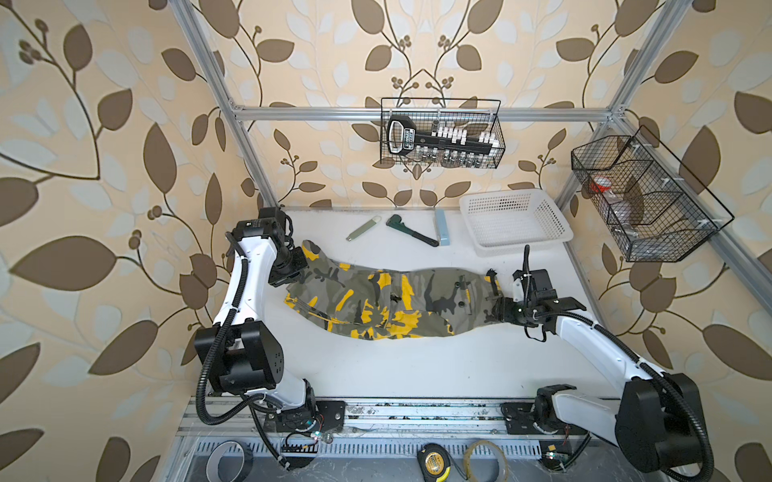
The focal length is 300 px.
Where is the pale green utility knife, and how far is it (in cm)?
(368, 224), 117.0 cm
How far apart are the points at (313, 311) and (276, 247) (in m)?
0.314
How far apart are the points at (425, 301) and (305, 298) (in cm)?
36.5
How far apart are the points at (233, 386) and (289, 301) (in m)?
0.335
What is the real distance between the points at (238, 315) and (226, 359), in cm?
8.1
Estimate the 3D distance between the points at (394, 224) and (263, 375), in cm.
78.4
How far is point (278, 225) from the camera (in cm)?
60.4
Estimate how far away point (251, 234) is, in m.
0.558
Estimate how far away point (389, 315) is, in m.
0.903
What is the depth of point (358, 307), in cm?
92.6
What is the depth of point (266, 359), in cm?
43.9
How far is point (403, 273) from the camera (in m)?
1.014
